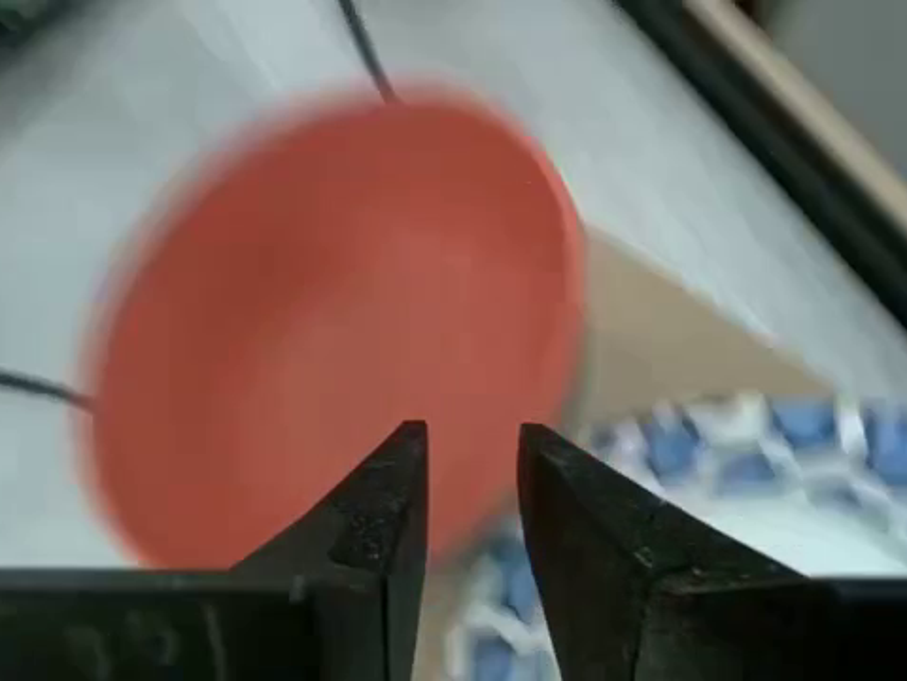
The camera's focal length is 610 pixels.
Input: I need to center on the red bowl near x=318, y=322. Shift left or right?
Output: left
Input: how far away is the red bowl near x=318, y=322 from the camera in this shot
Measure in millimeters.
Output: 257mm
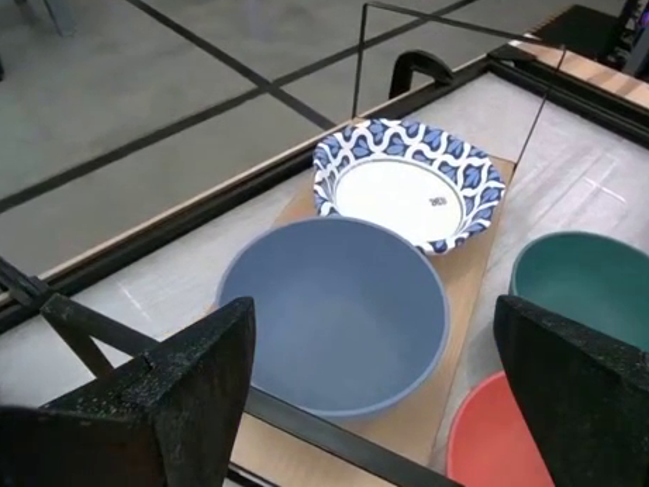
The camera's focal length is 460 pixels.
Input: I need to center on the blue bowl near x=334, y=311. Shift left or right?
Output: left
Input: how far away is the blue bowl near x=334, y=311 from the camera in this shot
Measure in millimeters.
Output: 359mm
